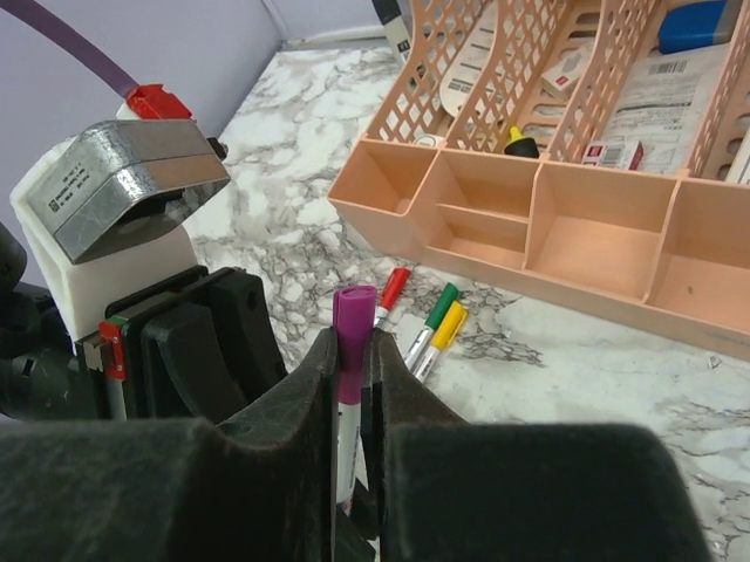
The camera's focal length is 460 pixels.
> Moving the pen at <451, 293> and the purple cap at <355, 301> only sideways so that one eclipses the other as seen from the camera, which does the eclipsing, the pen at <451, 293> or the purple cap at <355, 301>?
the purple cap
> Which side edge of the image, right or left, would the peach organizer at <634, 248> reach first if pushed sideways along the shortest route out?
right
